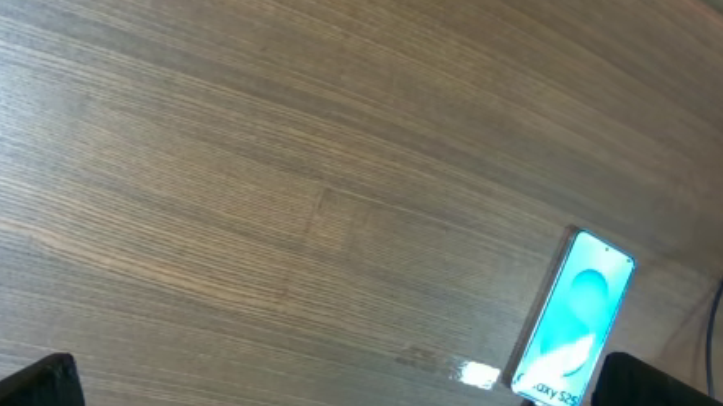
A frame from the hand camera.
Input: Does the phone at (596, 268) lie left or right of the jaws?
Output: Should be right.
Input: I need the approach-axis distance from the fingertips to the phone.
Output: Approximately 12in.
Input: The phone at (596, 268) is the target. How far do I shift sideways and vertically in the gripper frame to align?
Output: You'd move 8in to the right and 7in down.
